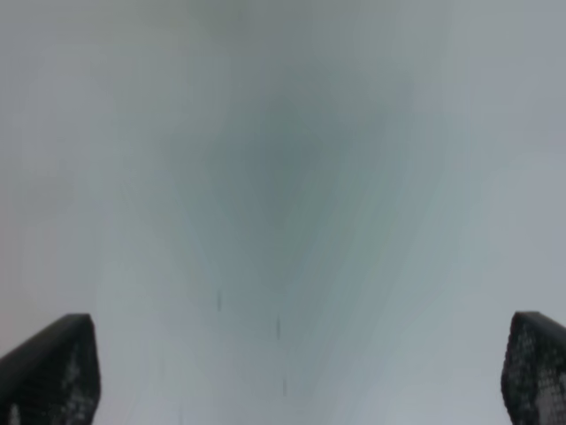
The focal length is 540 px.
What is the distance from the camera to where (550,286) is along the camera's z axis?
1.162 feet

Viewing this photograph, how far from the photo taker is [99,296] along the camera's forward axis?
1.131ft

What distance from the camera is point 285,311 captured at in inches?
13.68

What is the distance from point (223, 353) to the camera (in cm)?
34.7

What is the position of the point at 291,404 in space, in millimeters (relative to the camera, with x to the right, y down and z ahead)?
(4, 123, 349)

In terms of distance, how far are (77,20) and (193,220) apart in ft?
0.486

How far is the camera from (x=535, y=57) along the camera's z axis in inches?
14.00

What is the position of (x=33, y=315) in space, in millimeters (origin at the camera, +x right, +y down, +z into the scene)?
(-160, 65, 345)

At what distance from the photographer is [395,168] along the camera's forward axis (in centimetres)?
35.1

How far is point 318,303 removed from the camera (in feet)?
1.143

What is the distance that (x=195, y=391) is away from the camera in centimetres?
34.7

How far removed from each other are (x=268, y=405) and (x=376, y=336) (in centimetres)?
8.2

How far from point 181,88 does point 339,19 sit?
0.111 m

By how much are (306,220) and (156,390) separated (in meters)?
0.145

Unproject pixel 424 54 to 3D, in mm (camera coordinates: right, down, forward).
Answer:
(91, -103, 353)

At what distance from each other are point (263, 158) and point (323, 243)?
0.219ft

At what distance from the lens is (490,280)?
0.353 m

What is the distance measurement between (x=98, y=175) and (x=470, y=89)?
246mm
